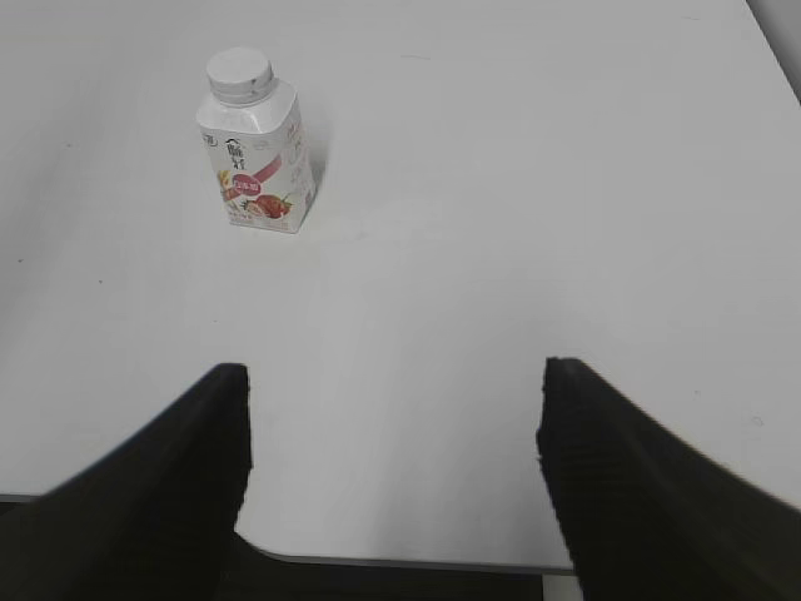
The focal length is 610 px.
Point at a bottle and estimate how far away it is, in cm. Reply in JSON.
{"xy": [257, 158], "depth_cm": 39.6}
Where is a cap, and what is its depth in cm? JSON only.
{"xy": [238, 73], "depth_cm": 36.7}
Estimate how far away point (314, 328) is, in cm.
41.2
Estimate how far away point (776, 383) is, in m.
0.378
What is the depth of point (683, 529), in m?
0.068
